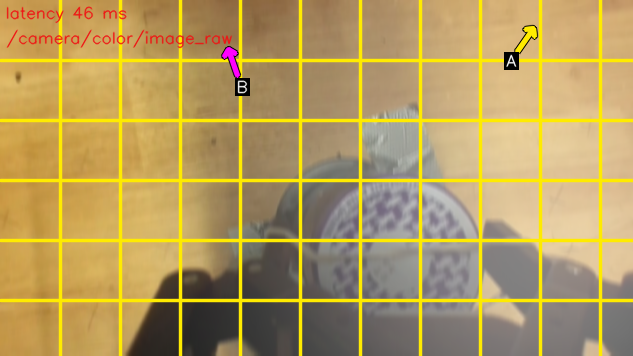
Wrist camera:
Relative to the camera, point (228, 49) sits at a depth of 26.8 centimeters.
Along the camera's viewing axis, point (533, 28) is 28.7 centimeters out.
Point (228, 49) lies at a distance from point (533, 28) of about 23.8 centimeters.
